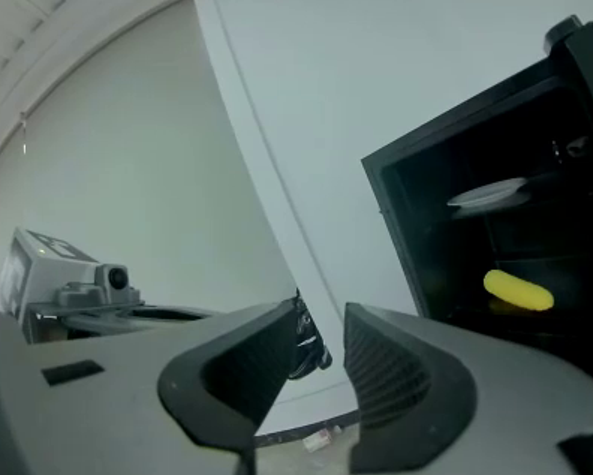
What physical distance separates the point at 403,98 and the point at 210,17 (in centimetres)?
97.8

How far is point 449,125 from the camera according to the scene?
229 millimetres

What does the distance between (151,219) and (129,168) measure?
12.37 inches

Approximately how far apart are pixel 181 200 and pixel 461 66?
4.776ft

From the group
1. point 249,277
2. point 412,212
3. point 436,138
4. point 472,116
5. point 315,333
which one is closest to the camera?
point 472,116

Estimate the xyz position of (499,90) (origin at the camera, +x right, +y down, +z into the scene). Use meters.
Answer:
(0.223, -0.154, 0.155)

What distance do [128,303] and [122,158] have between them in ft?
4.322

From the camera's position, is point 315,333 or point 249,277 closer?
point 315,333

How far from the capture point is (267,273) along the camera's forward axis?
3.652 feet

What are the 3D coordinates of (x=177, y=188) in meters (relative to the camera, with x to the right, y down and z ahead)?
(-0.604, -0.229, 1.072)

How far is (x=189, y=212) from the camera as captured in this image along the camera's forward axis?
1.087 metres

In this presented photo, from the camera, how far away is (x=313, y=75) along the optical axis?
0.745m

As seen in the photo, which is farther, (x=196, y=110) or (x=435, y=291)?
(x=196, y=110)

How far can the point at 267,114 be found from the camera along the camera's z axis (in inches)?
30.72

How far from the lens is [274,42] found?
2.402 feet

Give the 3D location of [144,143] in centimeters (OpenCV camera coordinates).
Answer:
(-83.3, -46.8, 104.7)

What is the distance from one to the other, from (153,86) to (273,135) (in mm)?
876

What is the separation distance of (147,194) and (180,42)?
88.5 cm

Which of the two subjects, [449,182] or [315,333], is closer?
[449,182]

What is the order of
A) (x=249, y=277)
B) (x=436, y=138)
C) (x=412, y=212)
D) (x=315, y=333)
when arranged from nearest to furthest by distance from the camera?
(x=436, y=138)
(x=412, y=212)
(x=315, y=333)
(x=249, y=277)

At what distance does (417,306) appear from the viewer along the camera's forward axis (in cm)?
43.1

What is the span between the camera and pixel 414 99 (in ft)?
2.388

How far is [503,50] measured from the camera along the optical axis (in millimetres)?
425
